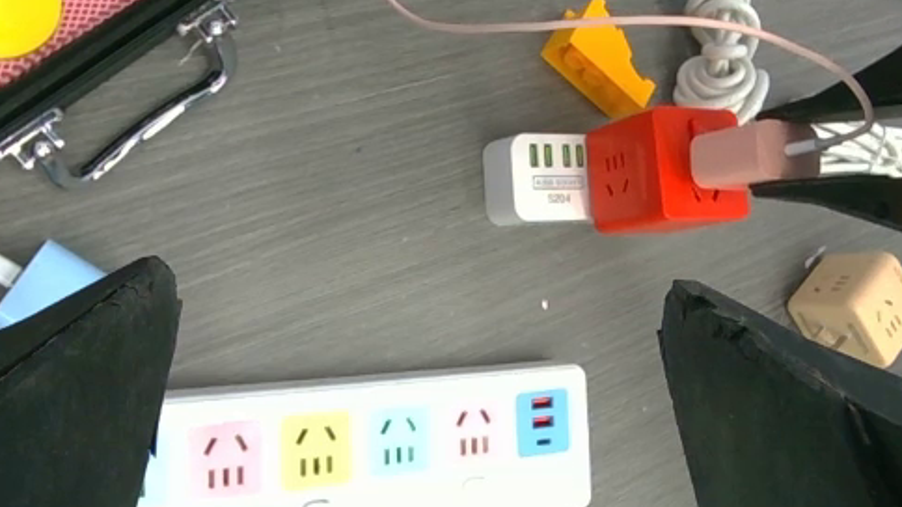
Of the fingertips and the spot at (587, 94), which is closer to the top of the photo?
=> The spot at (587, 94) is closer to the top edge than the fingertips.
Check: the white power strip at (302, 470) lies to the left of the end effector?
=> yep
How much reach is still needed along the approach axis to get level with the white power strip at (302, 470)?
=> Roughly 5.9 cm ahead of the tips.
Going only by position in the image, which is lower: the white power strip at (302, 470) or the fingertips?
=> In the image, the white power strip at (302, 470) appears lower than the fingertips.
